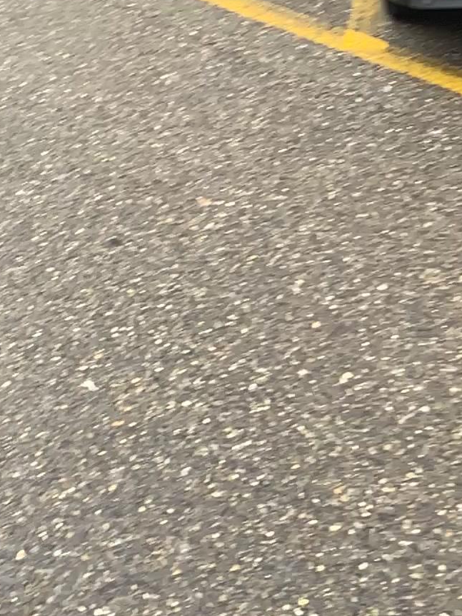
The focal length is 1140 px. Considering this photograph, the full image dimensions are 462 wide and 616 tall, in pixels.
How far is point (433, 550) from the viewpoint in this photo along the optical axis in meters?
2.02

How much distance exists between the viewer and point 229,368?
248 centimetres

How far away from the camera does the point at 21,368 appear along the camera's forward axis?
253cm

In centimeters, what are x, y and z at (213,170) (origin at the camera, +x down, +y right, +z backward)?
(-39, -5, -324)

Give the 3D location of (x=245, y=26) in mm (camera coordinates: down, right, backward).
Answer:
(-1045, 58, -4165)

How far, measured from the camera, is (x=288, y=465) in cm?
222

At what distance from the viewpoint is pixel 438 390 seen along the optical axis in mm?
2365

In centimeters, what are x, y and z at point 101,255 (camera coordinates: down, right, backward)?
(-13, -33, -290)

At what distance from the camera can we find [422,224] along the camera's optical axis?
9.52 ft

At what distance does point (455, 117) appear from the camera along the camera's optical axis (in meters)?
3.39

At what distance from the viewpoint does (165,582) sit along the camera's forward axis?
200 cm

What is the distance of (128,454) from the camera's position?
2.27 meters
